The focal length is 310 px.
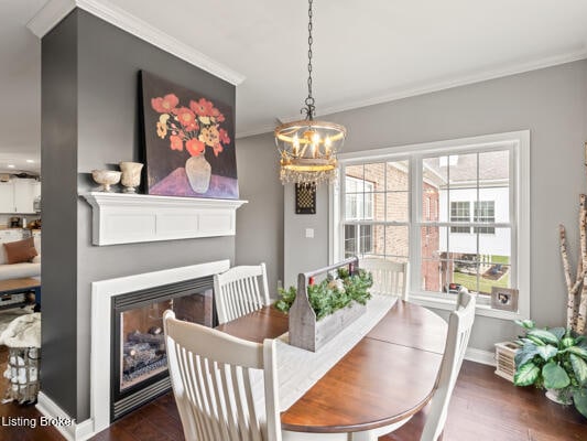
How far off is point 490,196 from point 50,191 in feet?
12.0

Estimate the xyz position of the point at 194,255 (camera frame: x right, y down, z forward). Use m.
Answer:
(-0.84, 0.29, 2.62)

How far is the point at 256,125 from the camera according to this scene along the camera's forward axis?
4461 mm

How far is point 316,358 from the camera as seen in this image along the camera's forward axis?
56.2 inches

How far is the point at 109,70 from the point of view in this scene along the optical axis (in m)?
2.04

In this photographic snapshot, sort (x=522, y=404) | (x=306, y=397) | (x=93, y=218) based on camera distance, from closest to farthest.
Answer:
1. (x=306, y=397)
2. (x=93, y=218)
3. (x=522, y=404)

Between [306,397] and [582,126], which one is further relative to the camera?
[582,126]

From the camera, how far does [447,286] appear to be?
3257mm

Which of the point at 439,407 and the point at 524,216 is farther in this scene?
the point at 524,216

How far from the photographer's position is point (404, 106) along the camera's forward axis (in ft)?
10.9

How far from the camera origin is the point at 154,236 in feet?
7.28

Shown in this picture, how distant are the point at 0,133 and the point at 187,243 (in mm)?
4621

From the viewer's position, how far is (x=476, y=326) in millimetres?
3014

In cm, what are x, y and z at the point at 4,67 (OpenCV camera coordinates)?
(-255, -135, 271)

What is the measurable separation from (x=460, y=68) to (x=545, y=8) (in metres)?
0.79

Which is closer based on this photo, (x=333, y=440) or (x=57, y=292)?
(x=333, y=440)

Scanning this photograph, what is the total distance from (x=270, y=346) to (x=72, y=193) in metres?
1.76

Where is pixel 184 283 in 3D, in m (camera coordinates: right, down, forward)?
(-0.88, 0.51, 2.50)

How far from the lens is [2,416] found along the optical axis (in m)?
2.08

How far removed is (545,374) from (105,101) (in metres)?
3.45

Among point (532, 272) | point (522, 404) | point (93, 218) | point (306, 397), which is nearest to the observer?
point (306, 397)

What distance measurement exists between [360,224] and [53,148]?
2975 mm

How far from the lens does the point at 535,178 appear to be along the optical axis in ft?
8.95
